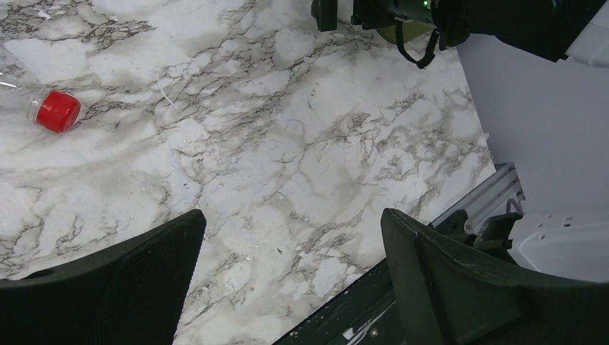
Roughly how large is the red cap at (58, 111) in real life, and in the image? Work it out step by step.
Real span ≈ 3.2 cm
Opposite edges: (49, 130), (67, 94)
Span in pixels = √((67 − 49)² + (130 − 94)²) = 40 px
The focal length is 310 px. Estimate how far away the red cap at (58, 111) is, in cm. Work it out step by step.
Distance from the camera = focal length × real span / span in pixels = 310 × 3.2 / 40 = 24.8 cm
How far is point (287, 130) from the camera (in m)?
0.403
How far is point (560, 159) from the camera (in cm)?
61.0
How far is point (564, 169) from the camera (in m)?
0.611
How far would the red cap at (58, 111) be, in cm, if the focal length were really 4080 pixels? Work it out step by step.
Distance from the camera = focal length × real span / span in pixels = 4080 × 3.2 / 40 = 326.4 cm
